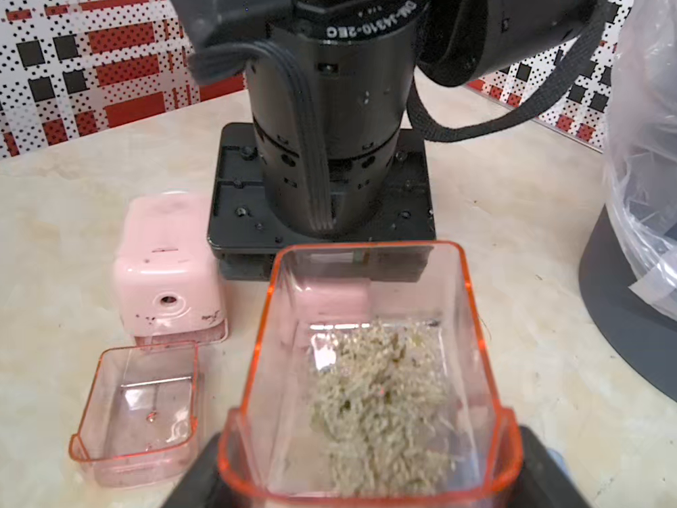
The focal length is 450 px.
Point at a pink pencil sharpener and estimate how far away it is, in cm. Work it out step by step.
Position in the image: (166, 264)
Opposite edges: (153, 196), (176, 342)
Size in the image = √((176 − 153)² + (342 − 196)²) = 148 px
True size ≈ 8.3 cm
Distance = focal length × true size ÷ size in the image = 450 × 8.3 ÷ 148 = 25.2 cm
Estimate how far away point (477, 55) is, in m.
0.157
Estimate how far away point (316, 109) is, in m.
0.141
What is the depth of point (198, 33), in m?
0.120
